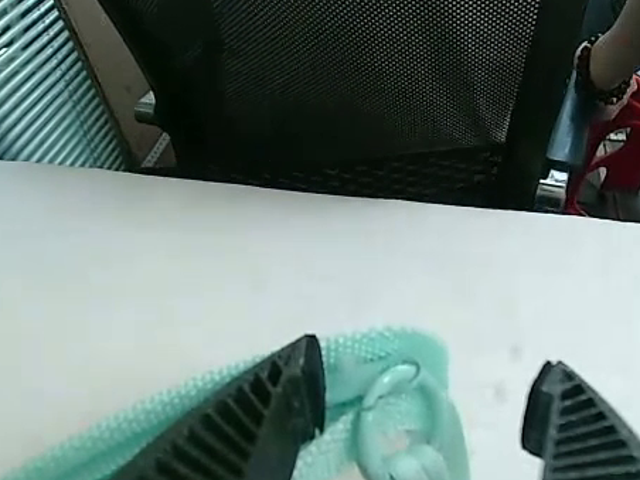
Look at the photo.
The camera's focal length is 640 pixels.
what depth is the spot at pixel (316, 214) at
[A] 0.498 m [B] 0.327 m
B
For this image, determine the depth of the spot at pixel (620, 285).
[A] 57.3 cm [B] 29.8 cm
B
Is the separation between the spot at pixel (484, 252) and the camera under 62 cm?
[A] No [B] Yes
B
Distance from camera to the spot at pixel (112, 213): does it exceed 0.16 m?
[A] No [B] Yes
B
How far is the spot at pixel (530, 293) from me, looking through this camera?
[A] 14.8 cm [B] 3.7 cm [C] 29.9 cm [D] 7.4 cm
C
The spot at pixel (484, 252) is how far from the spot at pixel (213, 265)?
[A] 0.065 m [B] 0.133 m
B
